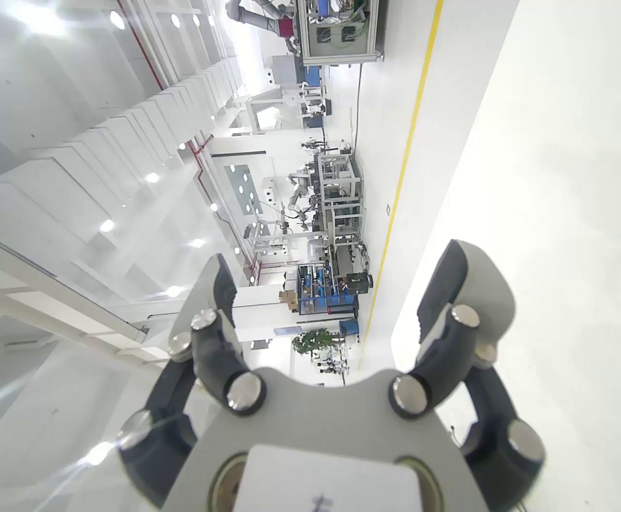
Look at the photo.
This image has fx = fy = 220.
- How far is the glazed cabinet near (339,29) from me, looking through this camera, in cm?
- 240.9 centimeters
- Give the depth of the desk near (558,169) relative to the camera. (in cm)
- 18.9 centimeters
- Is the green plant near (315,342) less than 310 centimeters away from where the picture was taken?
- No
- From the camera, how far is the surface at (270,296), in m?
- 6.019 meters
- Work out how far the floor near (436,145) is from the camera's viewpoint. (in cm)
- 151.3 centimeters
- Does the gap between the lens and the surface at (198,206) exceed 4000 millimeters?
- Yes
